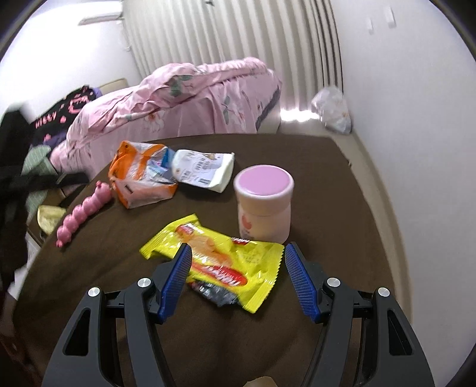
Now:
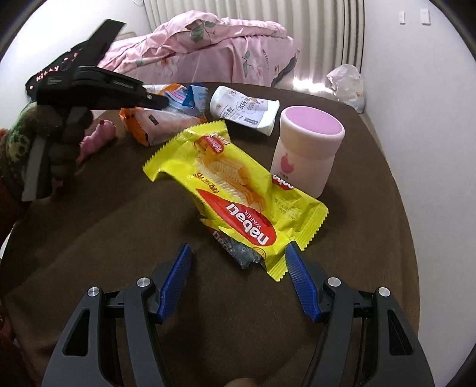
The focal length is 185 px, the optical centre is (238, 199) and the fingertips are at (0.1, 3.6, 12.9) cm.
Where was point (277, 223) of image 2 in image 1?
[247, 272]
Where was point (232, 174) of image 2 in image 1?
[202, 245]
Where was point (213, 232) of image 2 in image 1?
[191, 284]
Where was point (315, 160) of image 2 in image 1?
[270, 216]
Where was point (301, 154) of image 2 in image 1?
[255, 214]
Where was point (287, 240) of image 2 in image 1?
[258, 281]
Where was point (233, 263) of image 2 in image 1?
[208, 303]
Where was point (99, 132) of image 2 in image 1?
[98, 194]
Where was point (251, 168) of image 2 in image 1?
[215, 237]
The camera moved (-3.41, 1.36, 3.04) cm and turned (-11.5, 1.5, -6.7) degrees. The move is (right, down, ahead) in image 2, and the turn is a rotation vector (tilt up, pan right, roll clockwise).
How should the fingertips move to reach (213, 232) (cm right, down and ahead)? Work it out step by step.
In image 1: (191, 284)
Lens distortion: too large to triangulate
Depth ≈ 12.2 cm
Right of the camera = (x - centre x) · depth / focal length = (213 - 238) · 12.2 / 185 = -1.6 cm
Down from the camera = (y - centre y) · depth / focal length = (232 - 199) · 12.2 / 185 = 2.2 cm
From the fingertips = (right, down, depth) - fingertips = (-1.6, 2.2, 12.2) - (0.1, 3.6, 12.9) = (-1.7, -1.4, -0.7) cm
Between the fingers? maybe
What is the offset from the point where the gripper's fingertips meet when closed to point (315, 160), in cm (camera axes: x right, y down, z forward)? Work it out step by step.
In image 1: (270, 216)
Lens distortion: too large to triangulate
Depth ≈ 12.1 cm
Right of the camera ≈ 5.5 cm
Down from the camera ≈ -2.8 cm
From the fingertips = (right, down, depth) - fingertips = (5.5, -2.8, 12.1) - (0.1, 3.6, 12.9) = (5.4, -6.4, -0.8) cm
Between the fingers? no
